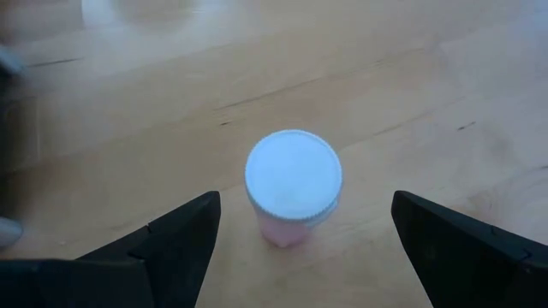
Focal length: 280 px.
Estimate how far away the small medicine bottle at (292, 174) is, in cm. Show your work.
Actual size ≈ 2.8 cm
Edges: (277, 131), (311, 228)
Size in the image = √((311 − 277)² + (228 − 131)²) = 103 px
Distance = focal length × actual size / size in the image = 280 × 2.8 / 103 = 7.6 cm
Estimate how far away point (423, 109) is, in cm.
16.0
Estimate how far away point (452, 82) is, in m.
0.170
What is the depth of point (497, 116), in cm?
15.9
